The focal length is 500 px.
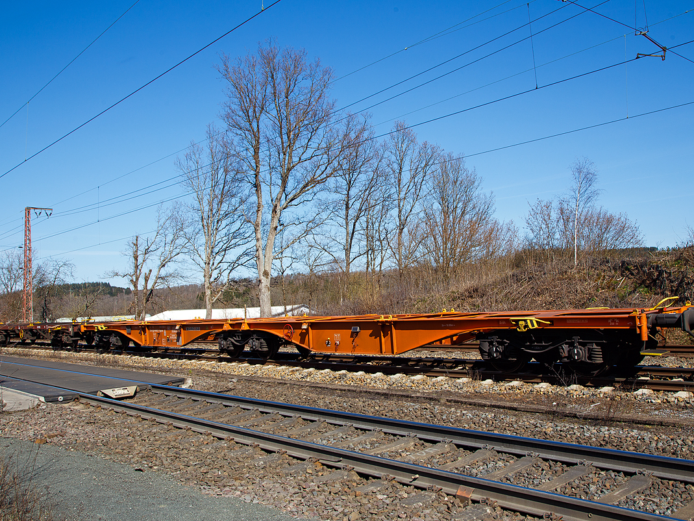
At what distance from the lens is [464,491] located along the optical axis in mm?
4327

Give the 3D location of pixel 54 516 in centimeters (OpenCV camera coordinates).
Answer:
(-246, 215, 421)

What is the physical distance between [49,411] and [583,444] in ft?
28.0

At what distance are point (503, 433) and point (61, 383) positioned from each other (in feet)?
31.6

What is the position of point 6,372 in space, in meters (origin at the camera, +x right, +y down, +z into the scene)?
(-9.50, 3.13, 14.00)

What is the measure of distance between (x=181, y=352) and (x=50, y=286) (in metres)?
36.8

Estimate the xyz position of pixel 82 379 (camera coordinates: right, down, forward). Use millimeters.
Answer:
(-6170, 2784, 11694)

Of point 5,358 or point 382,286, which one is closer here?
point 5,358

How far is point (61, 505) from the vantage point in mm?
4538

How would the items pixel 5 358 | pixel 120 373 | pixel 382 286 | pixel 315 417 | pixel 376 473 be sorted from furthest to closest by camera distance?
1. pixel 382 286
2. pixel 5 358
3. pixel 120 373
4. pixel 315 417
5. pixel 376 473

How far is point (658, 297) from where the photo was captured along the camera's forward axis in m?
17.4

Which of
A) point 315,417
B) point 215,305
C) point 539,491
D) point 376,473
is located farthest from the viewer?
point 215,305

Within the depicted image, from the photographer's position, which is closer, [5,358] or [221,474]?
[221,474]

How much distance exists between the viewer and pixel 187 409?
27.7ft

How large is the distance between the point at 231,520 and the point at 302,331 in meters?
9.04

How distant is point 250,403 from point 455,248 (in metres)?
22.3

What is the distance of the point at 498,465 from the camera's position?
5.11m

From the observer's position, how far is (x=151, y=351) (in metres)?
20.2

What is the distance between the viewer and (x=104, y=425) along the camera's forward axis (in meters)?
7.63

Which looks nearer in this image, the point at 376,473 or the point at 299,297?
the point at 376,473

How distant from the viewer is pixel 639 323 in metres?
8.00

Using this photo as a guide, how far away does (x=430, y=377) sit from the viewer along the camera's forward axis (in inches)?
408

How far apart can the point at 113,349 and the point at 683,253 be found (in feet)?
73.8
